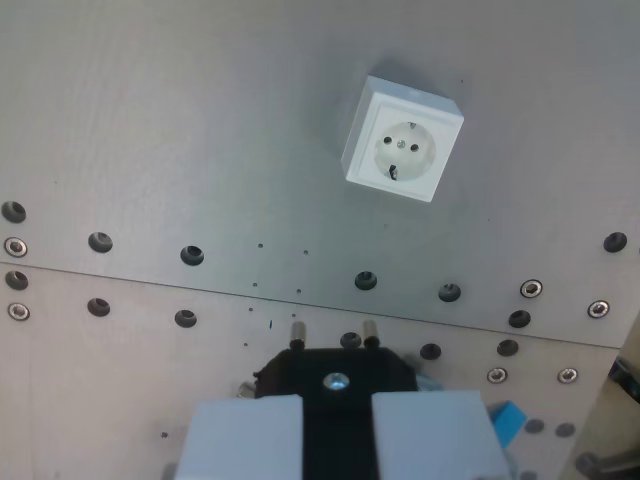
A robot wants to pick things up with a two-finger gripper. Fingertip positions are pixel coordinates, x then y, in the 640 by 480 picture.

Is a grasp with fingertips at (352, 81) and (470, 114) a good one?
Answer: Yes

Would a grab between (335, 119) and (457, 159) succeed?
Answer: Yes

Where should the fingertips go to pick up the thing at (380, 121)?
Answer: [[340, 120], [456, 152]]

